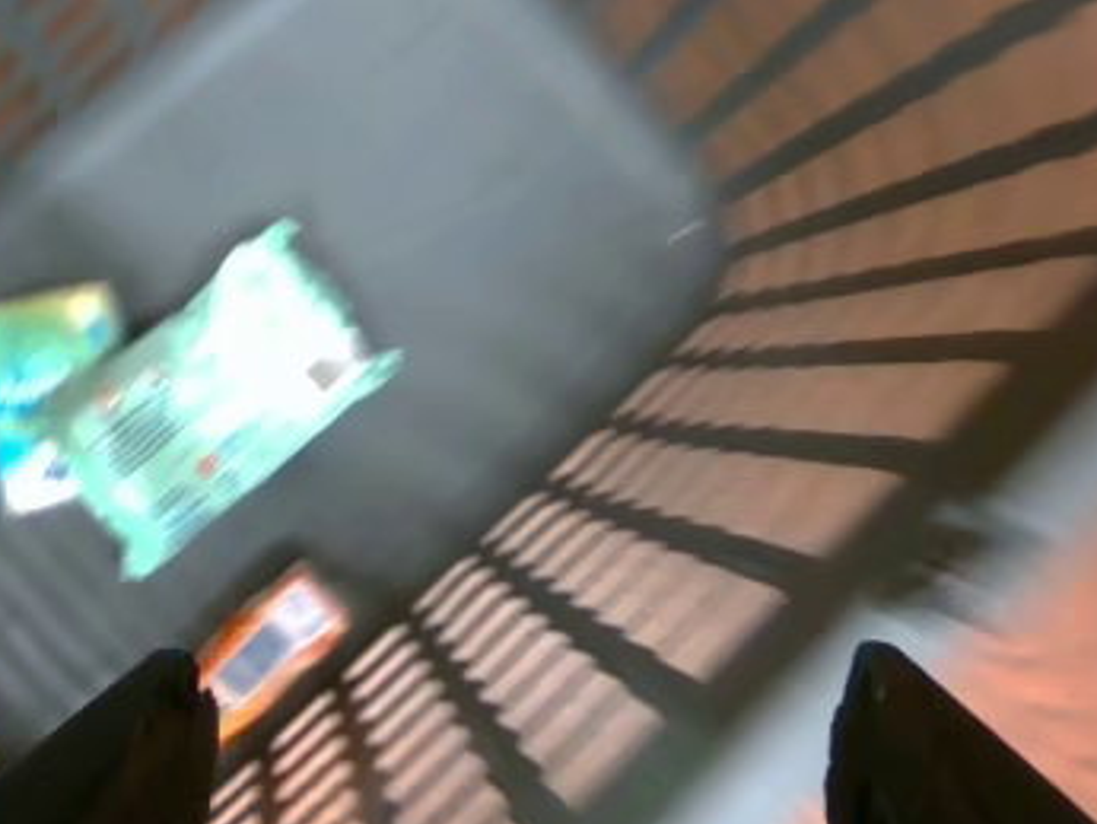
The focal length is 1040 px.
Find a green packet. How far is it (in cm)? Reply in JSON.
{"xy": [198, 408], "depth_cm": 37.7}
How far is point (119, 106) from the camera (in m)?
0.41
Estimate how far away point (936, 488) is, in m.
0.21
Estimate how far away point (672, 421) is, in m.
0.36
